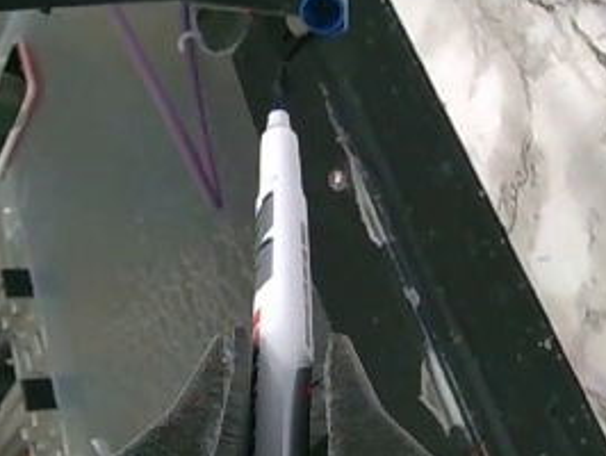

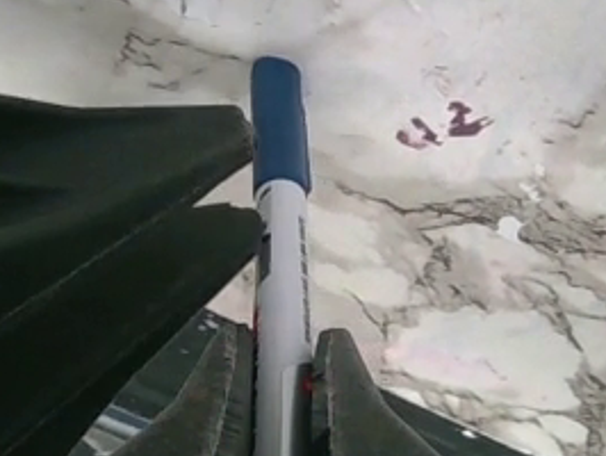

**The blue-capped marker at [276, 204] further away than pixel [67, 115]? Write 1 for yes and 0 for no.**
1

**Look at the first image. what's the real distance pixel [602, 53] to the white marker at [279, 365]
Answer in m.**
0.261 meters

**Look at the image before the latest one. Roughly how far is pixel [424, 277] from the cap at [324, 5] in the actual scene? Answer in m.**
0.222 meters

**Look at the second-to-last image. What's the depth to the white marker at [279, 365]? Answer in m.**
0.133 meters

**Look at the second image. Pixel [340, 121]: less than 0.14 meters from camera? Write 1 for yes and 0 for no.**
0

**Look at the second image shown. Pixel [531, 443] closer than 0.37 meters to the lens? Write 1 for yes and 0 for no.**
1

